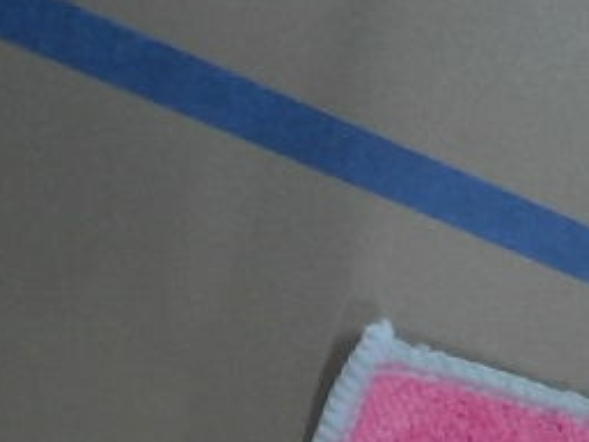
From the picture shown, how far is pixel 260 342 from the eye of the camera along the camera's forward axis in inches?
7.52

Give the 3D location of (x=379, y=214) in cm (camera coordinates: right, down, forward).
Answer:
(1.6, -0.1, 19.5)

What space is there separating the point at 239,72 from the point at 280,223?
0.028 metres

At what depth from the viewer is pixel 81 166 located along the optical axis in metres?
0.186

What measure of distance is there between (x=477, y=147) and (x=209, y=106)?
5.0 cm

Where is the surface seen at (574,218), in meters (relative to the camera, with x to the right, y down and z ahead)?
(0.054, 0.000, 0.202)

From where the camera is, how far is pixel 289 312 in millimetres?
192

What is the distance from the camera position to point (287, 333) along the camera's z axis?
0.192 meters

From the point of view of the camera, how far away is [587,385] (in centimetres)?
20.2

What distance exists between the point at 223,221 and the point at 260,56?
0.030m

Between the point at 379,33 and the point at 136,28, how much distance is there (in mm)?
43

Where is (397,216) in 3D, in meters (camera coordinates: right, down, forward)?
(0.019, -0.001, 0.196)

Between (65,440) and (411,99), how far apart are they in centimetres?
8.7

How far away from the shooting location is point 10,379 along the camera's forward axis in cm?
18.3

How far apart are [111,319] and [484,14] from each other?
0.088 metres

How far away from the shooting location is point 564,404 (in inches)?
7.81

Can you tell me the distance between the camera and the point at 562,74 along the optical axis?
0.202 meters

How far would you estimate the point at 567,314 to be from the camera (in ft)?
0.661
